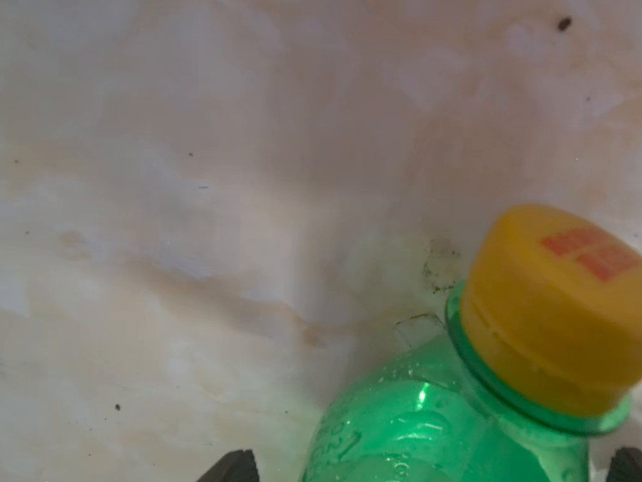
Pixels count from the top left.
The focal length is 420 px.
What's the range from the camera to the spot at pixel (228, 163)?
Approximately 10 centimeters.
Could you estimate how far the spot at pixel (308, 95) is from the camera?
Approximately 9 centimeters.
Estimate the distance from the camera to the spot at pixel (151, 125).
Approximately 11 centimeters.
How far is the spot at pixel (112, 175) away from the spot at pixel (84, 230)?
Approximately 2 centimeters.
Tell me how far into the scene the spot at pixel (115, 400) sits, measured from the camera.
Approximately 16 centimeters.
